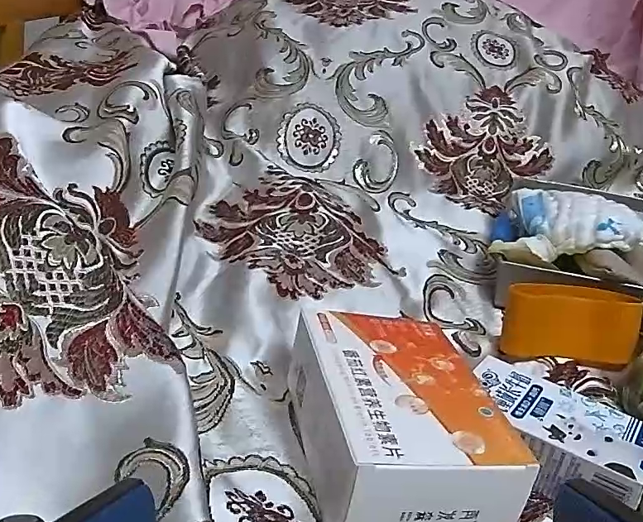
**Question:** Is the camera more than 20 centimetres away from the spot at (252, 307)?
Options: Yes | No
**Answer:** Yes

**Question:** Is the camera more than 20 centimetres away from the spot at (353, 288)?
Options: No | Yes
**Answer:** Yes

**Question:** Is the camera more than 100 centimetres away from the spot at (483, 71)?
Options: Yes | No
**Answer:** No

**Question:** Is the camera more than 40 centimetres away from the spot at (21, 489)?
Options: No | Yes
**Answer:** No

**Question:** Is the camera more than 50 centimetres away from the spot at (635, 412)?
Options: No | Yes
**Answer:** No

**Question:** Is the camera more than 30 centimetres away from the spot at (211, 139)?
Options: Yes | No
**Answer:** Yes

